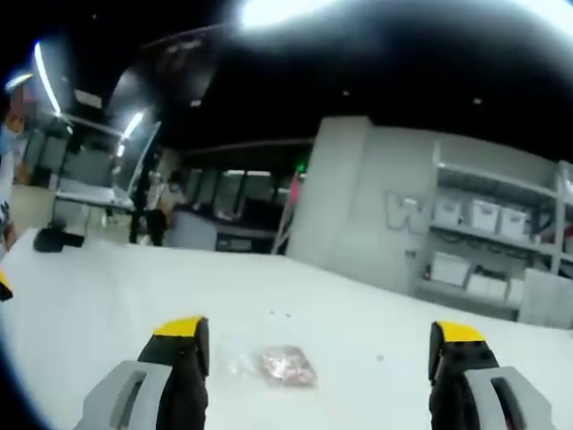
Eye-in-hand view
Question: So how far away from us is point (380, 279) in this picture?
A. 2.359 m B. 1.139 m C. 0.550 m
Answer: A

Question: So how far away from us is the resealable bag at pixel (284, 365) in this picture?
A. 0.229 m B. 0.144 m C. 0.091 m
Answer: A

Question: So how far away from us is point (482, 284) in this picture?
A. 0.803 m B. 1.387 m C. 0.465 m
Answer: B

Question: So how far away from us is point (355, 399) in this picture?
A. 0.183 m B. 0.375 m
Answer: A

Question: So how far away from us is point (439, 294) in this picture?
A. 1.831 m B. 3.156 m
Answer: A

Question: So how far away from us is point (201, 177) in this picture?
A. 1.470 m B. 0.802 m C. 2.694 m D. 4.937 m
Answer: D

